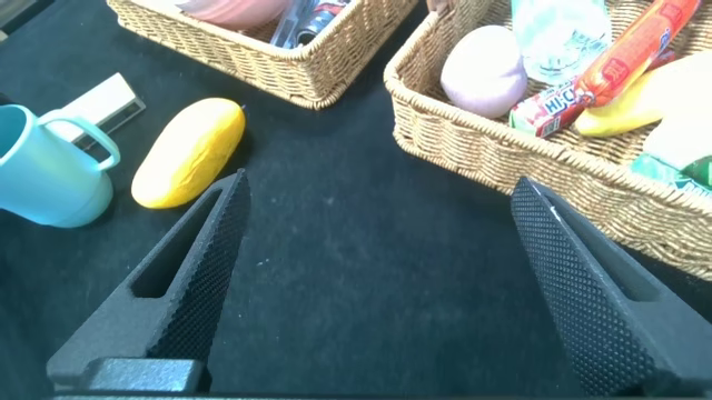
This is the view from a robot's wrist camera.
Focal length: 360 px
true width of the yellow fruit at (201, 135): 5.7 cm.
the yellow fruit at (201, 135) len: 11.4 cm.
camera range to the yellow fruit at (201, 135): 30.9 cm.
